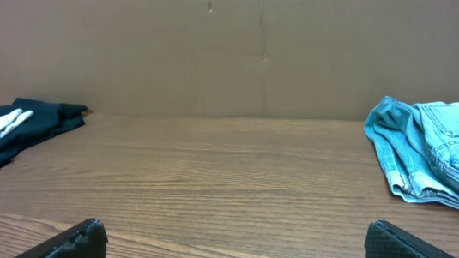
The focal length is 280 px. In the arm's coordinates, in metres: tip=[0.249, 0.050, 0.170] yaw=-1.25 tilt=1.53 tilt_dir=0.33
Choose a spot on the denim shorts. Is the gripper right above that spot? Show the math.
Denim shorts: pixel (443, 165)
Where the gripper would land: below the image
Gap right in the image: about 0.252 m
Gap up in the image: about 0.225 m
Image right, in the arm's axes = (cos(yaw), sin(yaw)) = (cos(-1.25), sin(-1.25)) = (0.315, -0.949)
Image up, in the arm's axes = (-sin(yaw), cos(yaw)) = (0.949, 0.315)
Move = gap right * image right + gap up * image up = 0.252 * (0.315, -0.949) + 0.225 * (0.949, 0.315) = (0.293, -0.168) m
Goal = tip + move = (0.249, 0.050) + (0.293, -0.168) = (0.542, -0.118) m
Length of the move = sqrt(0.293^2 + (-0.168)^2) = 0.338 m
Lined up (within 0.02 m)? 0.338 >= 0.02, so no
